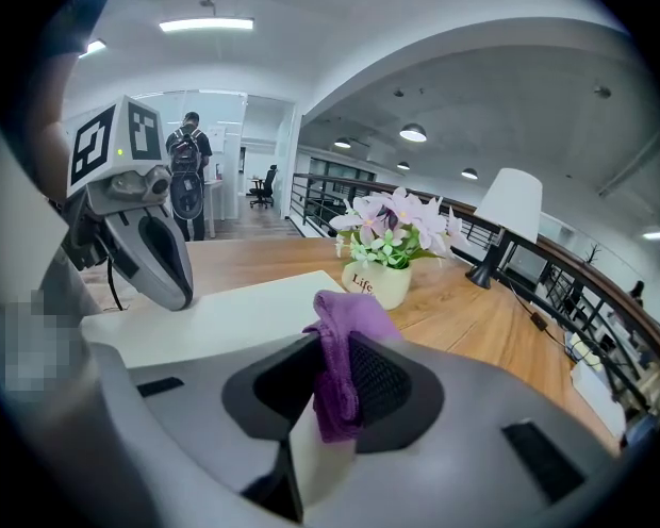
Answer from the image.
more distant of the cloth seen at (339, 351) / the board seen at (227, 314):
board
camera-to-spot at pixel (373, 145) distance (inches):
182.8
the spot at pixel (261, 231) depth value (inches):
103.6
the spot at pixel (226, 251) camera depth (inches):
14.0
